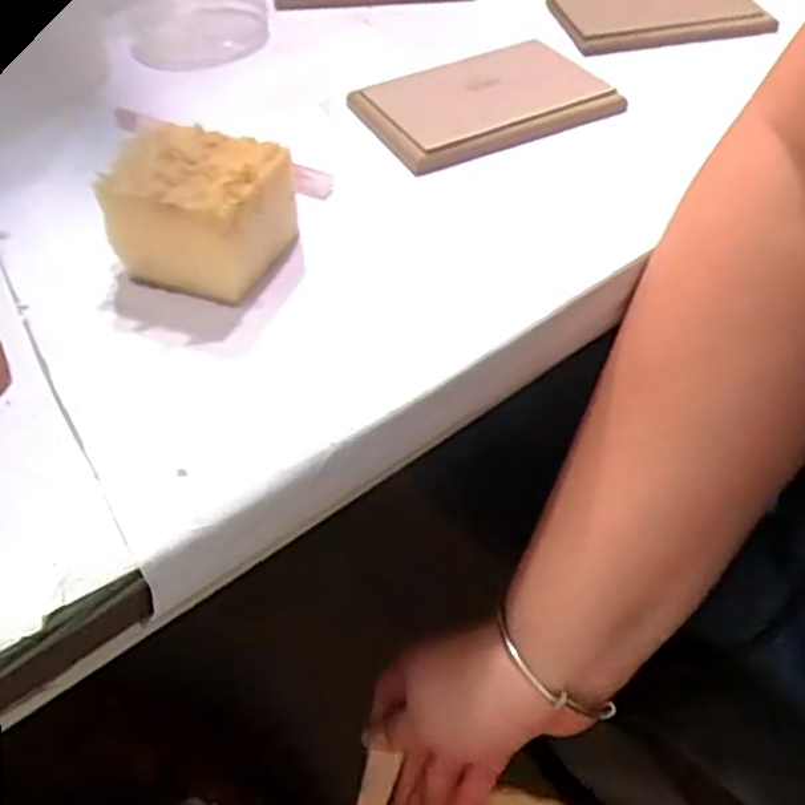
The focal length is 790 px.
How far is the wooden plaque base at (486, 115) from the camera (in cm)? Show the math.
Edge pixels: (347, 98), (626, 107)
Real size: about 14.8 cm
Size in the image = sqrt((626 - 347)^2 + (107 - 98)^2) = 279 px
Depth = focal length * real size / size in the image = 790 * 14.8 / 279 = 41.9 cm
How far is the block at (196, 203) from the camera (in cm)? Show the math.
Edge pixels: (100, 211), (297, 211)
Real size: about 7.9 cm
Size in the image = 297 - 100 = 197 px
Depth = focal length * real size / size in the image = 790 * 7.9 / 197 = 31.7 cm
